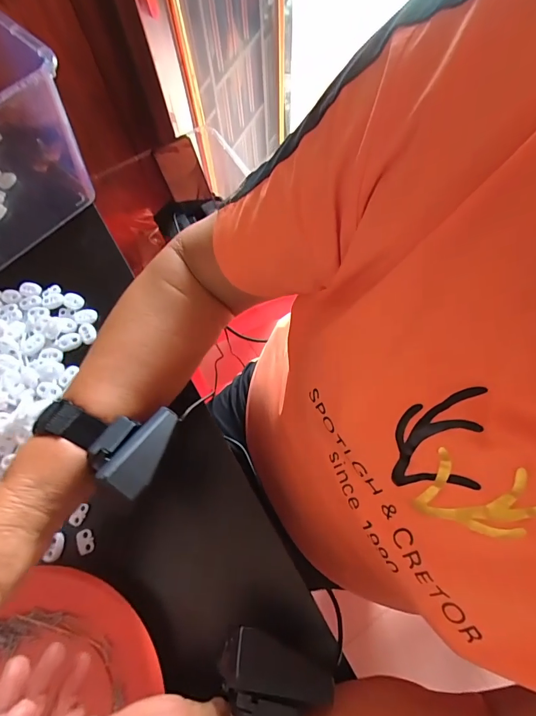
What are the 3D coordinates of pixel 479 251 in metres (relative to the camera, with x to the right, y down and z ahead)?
(0.091, -0.046, 0.164)

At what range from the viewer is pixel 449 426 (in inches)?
7.69

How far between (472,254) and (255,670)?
0.25 meters

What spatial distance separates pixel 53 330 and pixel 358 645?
1.00m

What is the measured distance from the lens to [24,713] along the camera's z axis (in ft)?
0.64

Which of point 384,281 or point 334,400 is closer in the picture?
point 384,281

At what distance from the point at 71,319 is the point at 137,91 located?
1.468 feet

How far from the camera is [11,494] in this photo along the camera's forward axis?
0.22 metres

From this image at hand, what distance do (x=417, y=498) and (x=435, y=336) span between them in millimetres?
95

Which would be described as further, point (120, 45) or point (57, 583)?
point (120, 45)

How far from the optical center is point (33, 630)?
295 millimetres

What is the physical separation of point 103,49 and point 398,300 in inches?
25.80

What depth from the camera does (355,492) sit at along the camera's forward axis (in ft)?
0.84

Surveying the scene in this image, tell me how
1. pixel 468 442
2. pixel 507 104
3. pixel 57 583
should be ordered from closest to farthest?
1. pixel 507 104
2. pixel 468 442
3. pixel 57 583

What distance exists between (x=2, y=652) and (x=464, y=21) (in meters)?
0.47

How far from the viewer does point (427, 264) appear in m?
0.18

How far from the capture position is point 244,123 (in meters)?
0.91

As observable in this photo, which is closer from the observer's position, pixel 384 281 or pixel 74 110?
pixel 384 281

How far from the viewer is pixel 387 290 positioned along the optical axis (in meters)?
0.20

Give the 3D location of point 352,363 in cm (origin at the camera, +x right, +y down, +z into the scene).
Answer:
(5.1, 0.3, 22.8)

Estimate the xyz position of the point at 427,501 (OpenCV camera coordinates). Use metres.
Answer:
(0.090, 0.080, 0.212)

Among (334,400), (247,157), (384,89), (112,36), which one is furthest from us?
(247,157)

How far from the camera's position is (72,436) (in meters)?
0.24
